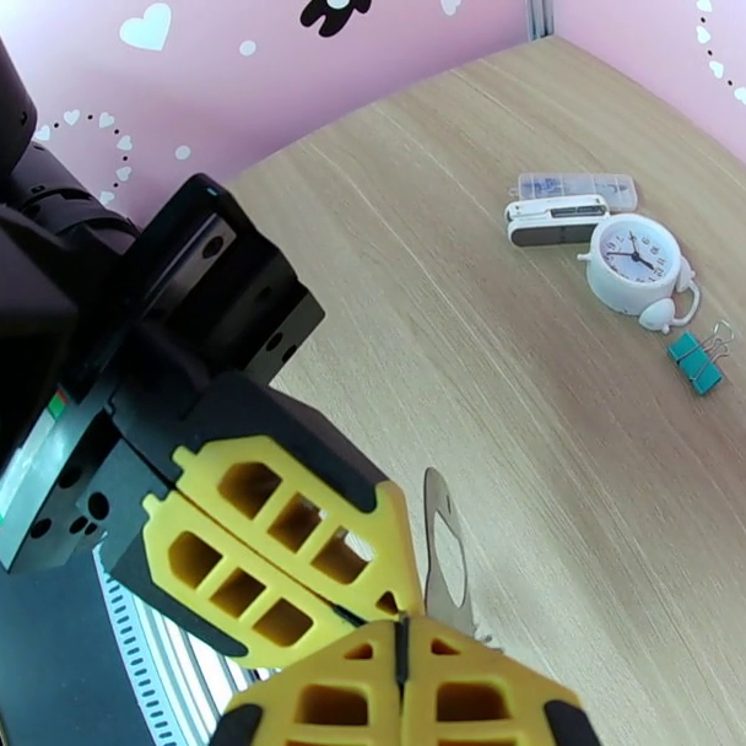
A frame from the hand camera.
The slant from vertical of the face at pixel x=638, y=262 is 86°.
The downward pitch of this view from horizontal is 60°.
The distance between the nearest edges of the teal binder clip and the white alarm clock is 1.5 centimetres.
